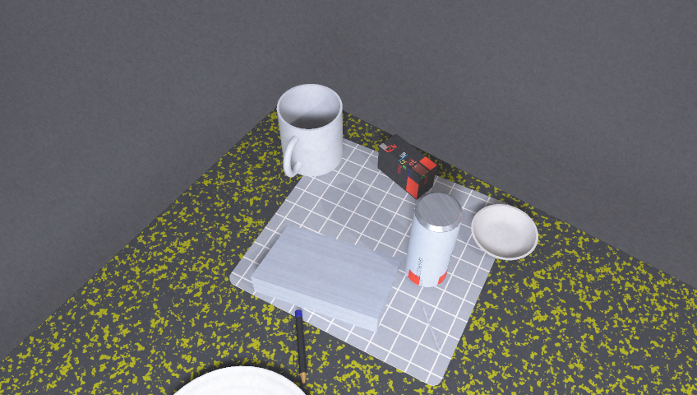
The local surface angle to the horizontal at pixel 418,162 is 0 deg.
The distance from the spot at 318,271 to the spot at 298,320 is 0.064 meters.
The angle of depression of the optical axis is 54 deg.
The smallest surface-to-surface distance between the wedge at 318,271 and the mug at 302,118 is 0.064 meters.
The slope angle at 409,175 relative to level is 89 deg.
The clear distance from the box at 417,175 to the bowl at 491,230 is 0.076 meters.
